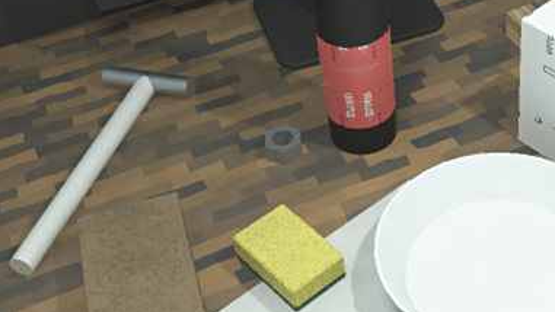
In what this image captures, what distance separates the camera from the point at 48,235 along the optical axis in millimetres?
1064

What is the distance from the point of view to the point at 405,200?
1.005 meters

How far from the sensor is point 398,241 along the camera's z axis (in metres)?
0.990

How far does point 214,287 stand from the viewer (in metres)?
1.009

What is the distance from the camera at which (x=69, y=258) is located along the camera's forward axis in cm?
106.4

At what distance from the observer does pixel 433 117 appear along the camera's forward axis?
3.744ft

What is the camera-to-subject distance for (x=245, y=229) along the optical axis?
39.89 inches
